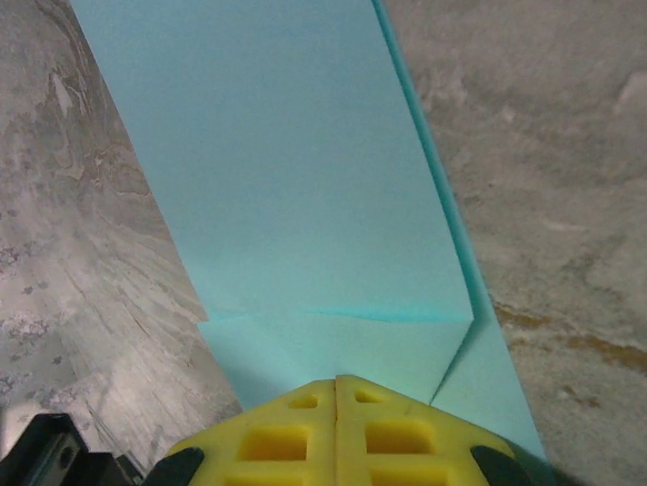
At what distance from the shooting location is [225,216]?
0.356ft

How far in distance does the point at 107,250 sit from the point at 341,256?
0.185 m

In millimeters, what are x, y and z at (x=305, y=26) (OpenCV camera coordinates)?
(-3, -34, 66)

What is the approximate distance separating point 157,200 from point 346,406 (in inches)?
3.81

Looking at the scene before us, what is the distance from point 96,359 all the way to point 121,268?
0.829 feet

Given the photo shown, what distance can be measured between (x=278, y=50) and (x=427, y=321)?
0.168 feet

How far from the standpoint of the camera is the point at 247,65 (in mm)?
81

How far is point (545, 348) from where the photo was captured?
0.055 metres

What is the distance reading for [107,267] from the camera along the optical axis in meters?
0.238

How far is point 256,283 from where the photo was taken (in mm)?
108

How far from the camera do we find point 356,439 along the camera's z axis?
6.6 centimetres

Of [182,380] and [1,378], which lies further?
[1,378]

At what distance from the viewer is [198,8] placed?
0.284 feet

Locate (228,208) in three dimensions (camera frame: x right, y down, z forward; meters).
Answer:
(-0.023, -0.008, 0.105)

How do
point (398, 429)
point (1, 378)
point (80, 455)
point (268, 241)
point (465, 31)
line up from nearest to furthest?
point (465, 31) → point (398, 429) → point (268, 241) → point (80, 455) → point (1, 378)

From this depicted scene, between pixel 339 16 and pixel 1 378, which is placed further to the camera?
pixel 1 378

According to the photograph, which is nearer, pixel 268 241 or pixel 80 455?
pixel 268 241

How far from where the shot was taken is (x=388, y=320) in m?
0.075

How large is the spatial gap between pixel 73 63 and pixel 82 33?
0.023m

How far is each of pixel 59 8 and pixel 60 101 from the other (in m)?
0.052

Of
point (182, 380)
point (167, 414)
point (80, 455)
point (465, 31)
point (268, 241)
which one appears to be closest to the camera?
point (465, 31)

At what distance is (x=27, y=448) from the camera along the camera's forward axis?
13.2 centimetres

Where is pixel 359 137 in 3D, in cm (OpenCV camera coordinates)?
(0.6, -1.6, 6.6)
